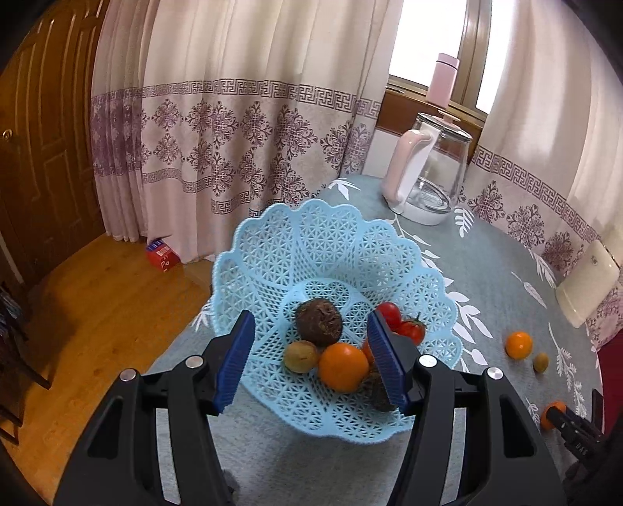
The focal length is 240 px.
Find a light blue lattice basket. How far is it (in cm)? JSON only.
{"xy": [288, 257], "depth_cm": 22.8}
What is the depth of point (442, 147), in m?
0.327
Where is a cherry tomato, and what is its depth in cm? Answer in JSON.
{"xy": [390, 311], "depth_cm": 20.8}
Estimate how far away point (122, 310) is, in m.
0.858
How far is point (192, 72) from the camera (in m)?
0.568
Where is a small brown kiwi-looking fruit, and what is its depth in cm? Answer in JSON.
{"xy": [316, 317], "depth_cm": 18.3}
